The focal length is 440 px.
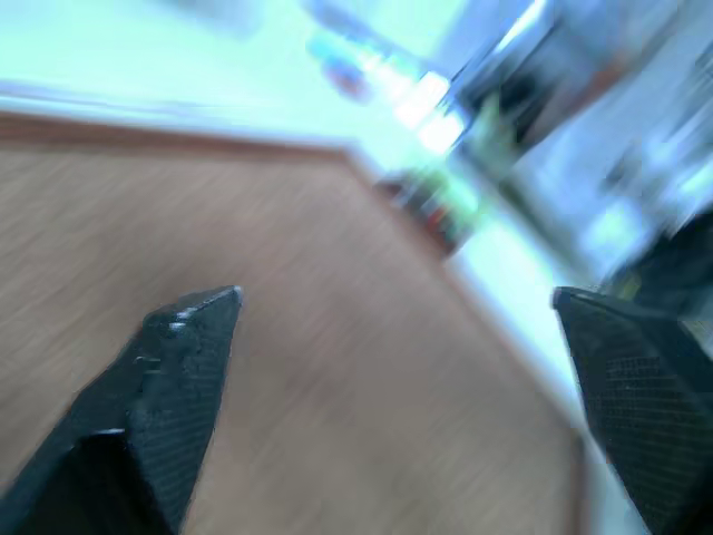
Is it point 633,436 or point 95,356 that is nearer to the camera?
point 633,436

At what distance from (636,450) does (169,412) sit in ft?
0.245

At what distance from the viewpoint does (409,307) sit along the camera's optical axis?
0.291 metres

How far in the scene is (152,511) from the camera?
0.201 feet

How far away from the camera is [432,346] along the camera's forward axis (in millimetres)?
277

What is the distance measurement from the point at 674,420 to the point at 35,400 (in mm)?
142

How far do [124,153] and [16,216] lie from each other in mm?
67

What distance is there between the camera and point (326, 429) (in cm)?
17.6

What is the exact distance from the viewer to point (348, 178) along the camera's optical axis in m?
0.382

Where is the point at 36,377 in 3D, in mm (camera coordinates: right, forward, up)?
(-88, 119, -30)

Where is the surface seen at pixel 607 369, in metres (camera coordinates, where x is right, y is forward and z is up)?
(0.046, 0.081, -0.018)

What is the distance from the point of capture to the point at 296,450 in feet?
0.524

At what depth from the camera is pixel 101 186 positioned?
180 millimetres

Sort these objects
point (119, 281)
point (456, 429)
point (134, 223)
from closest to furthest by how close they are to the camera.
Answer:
point (119, 281)
point (134, 223)
point (456, 429)

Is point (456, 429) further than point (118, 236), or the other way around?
point (456, 429)

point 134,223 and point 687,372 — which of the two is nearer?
point 687,372

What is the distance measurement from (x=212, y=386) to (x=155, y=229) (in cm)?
12.3

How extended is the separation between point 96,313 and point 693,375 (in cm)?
15.6

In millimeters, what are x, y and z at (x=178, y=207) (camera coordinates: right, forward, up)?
(-83, 204, 29)

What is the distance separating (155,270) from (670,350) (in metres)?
0.164

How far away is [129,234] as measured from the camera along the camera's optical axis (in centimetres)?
17.4

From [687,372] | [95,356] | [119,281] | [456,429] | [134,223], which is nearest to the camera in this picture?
[687,372]

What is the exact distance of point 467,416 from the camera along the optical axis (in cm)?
25.1
